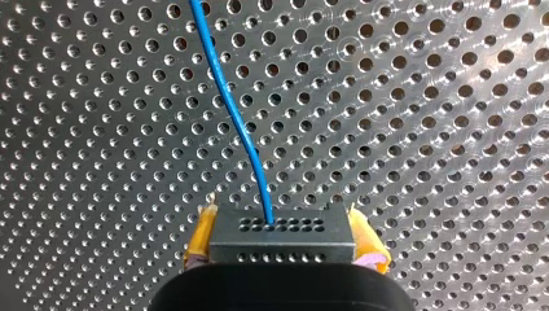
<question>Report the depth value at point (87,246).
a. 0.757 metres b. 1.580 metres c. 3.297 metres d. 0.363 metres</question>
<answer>d</answer>
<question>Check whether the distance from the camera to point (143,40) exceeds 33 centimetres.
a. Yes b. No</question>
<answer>b</answer>
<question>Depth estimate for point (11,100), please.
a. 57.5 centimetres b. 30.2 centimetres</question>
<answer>b</answer>
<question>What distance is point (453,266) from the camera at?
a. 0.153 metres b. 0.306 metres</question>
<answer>b</answer>
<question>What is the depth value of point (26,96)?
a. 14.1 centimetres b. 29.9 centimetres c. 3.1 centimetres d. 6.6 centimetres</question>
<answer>b</answer>
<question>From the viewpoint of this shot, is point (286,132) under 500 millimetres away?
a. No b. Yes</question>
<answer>b</answer>
